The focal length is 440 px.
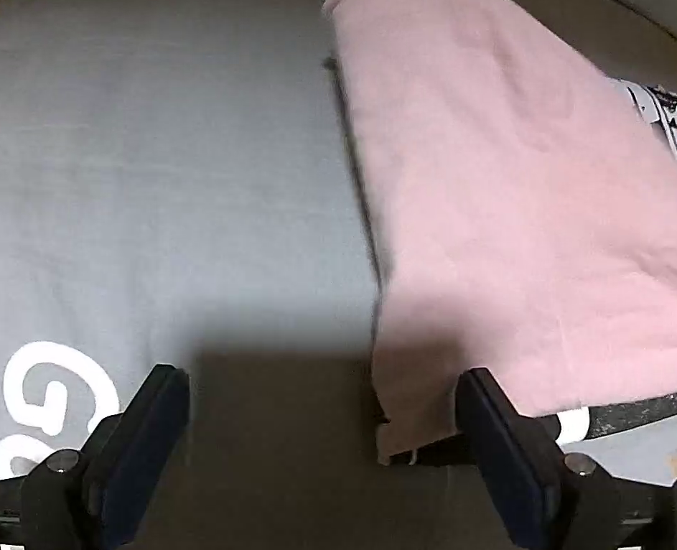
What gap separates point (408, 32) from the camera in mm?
129

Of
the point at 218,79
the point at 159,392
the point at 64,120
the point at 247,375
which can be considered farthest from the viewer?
the point at 218,79

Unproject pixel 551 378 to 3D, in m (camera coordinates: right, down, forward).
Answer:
(0.064, 0.031, 0.119)

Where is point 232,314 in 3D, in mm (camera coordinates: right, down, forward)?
(-30, 11, 122)

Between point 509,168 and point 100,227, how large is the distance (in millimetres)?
130

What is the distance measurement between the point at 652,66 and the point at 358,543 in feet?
1.246

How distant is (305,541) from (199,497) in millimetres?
29

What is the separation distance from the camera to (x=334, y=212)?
14.3 cm

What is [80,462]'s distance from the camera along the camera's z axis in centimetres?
6.8

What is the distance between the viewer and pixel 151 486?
8.1 centimetres

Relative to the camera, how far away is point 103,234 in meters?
0.125

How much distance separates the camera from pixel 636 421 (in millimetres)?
118

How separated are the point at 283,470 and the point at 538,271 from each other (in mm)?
92

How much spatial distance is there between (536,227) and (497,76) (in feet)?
0.169

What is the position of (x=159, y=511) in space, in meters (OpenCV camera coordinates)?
(-0.045, 0.061, 0.094)

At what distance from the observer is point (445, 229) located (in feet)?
0.399

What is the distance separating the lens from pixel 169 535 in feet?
0.299

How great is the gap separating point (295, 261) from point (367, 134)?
4.5 cm

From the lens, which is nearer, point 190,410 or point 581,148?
point 190,410

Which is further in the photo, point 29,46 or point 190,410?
point 29,46

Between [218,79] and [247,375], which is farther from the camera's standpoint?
[218,79]

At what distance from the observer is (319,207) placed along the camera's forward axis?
14.2cm

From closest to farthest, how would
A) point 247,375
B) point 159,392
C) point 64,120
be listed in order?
1. point 159,392
2. point 247,375
3. point 64,120
